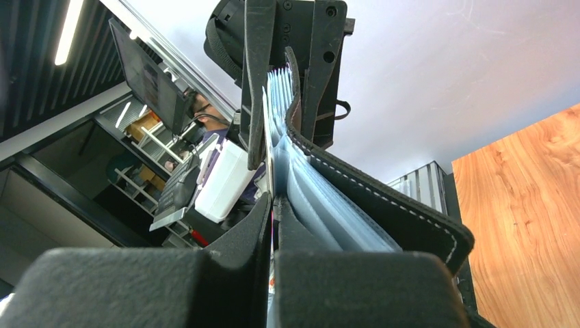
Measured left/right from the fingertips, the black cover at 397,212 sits 4cm to the right.
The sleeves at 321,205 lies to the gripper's right.
